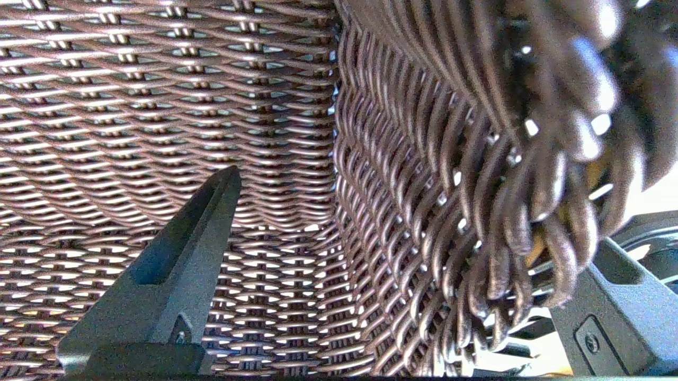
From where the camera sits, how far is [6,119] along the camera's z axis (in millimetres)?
177

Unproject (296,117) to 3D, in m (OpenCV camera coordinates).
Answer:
(-0.023, -0.040, 0.181)

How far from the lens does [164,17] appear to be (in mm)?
149

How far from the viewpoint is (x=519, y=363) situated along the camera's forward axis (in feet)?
1.217

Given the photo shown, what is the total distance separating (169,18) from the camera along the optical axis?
0.489ft

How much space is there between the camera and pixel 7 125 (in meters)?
0.179

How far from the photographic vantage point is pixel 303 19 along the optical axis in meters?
0.155

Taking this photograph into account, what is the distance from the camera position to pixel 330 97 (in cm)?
17.5

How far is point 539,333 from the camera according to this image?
0.345 m

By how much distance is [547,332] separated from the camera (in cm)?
34.1
